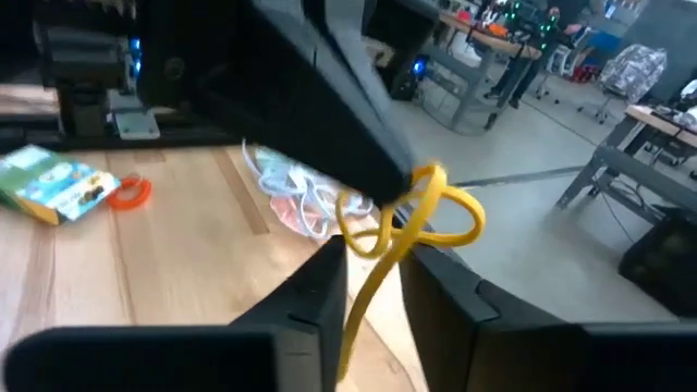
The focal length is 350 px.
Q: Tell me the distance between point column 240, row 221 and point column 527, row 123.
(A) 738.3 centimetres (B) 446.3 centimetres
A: (B) 446.3 centimetres
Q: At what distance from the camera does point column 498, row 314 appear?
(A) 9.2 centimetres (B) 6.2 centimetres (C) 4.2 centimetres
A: (B) 6.2 centimetres
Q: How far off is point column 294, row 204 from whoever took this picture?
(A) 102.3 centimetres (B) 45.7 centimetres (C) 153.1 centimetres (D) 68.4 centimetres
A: (B) 45.7 centimetres
